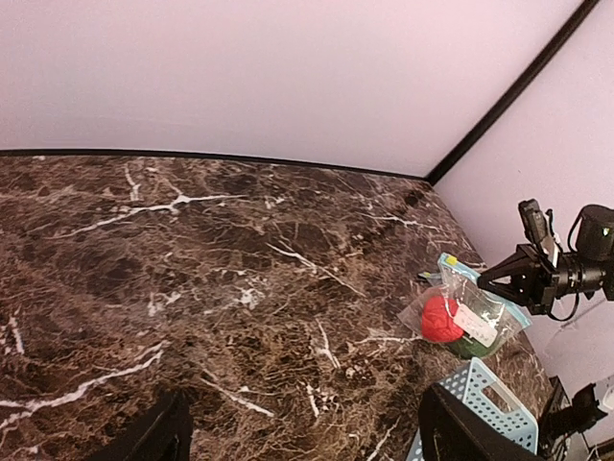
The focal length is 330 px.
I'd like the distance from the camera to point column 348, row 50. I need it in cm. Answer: 47.6cm
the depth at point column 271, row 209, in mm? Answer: 504mm
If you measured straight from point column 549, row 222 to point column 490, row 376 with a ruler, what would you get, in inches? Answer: 9.2in
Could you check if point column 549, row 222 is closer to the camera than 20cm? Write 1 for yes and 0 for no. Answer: 0
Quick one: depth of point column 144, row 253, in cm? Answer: 35.1cm
